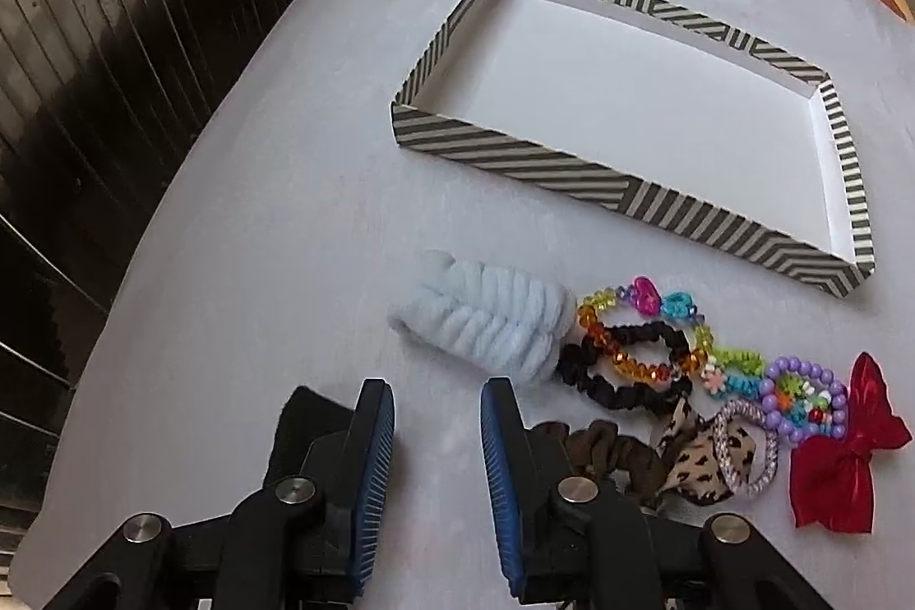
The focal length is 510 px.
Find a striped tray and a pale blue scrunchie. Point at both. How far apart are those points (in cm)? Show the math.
Striped tray: pixel (472, 144), depth: about 29.2 cm
Pale blue scrunchie: pixel (500, 319), depth: about 22.4 cm
Offset across the image: about 9.5 cm
Depth offset = 29.2 - 22.4 = 6.8 cm
Straight-line distance = sqrt(offset across the image^2 + depth offset^2) = sqrt(9.5^2 + 6.8^2) = 11.7 cm
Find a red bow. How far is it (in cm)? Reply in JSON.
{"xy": [829, 471], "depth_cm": 18.8}
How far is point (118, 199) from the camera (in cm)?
38.2
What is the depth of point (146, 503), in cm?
20.7
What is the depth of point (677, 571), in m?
0.061
